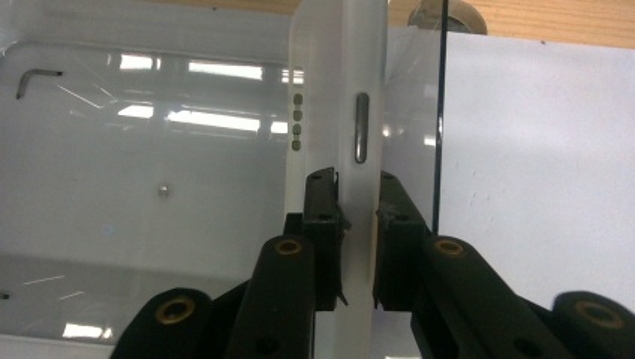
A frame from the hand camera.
* **point-to-point distance the spot at (111, 114)–the spot at (479, 91) (centimeters):** 21
* **measured depth of the spot at (469, 117) (centimeters):** 19
* **distance from camera to the spot at (479, 91) (centimeters):** 19
